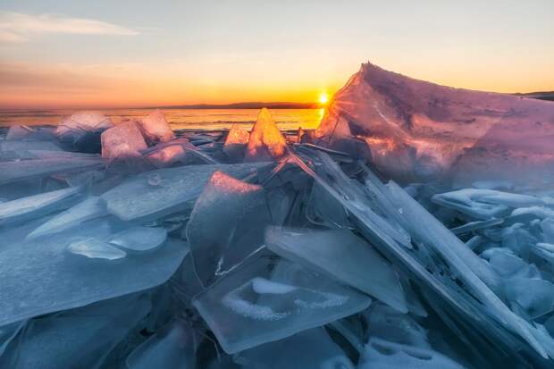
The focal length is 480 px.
More than 1 meter between the camera and the white ice chunk at (139, 239)? Answer in JSON.
Answer: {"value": true}
Order the point at (331, 212) and the broken ice shard at (272, 303) by distance to the camera: which is closest? Answer in JSON.
Answer: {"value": "broken ice shard at (272, 303)"}
quick q: the point at (180, 216) under 1 meter from the cam? Answer in JSON.
Answer: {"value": false}
Estimate depth: the point at (214, 297). [m] Roughly is fine. Answer in JSON.
Answer: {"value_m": 1.6}
How far is the point at (99, 284) from me, looking through this camera, in m? Roughly is fine. Answer in JSON.
Answer: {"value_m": 1.6}
